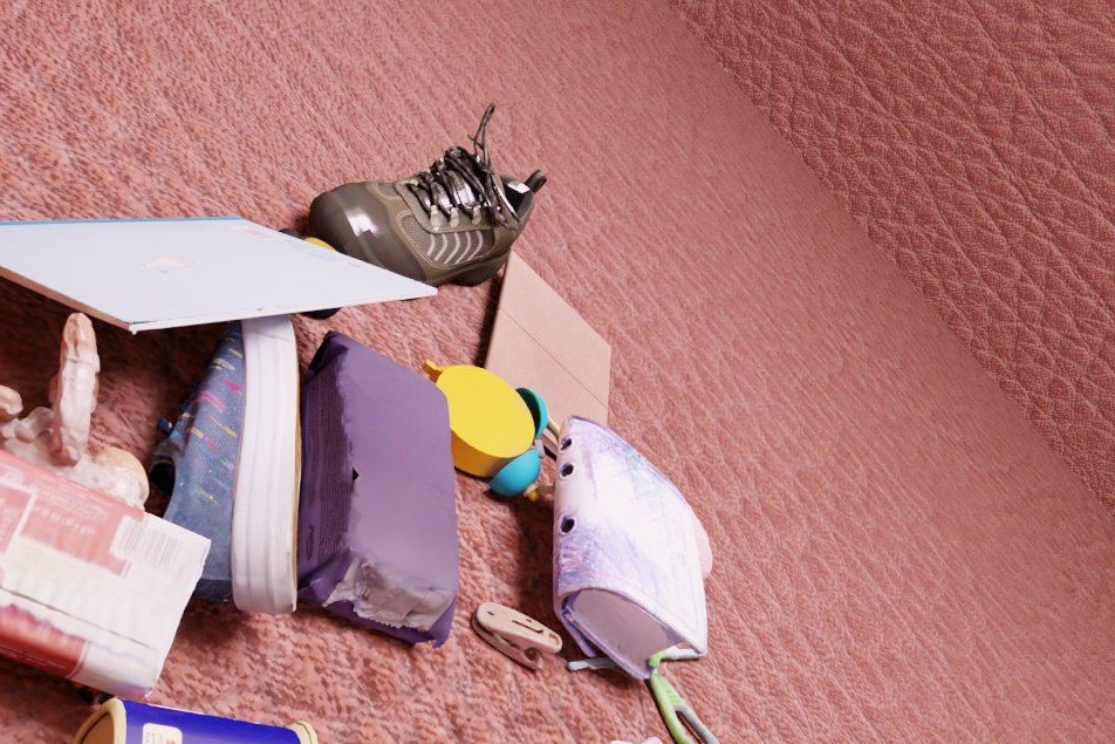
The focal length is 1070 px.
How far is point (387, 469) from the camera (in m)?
0.64
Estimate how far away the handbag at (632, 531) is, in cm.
76.2
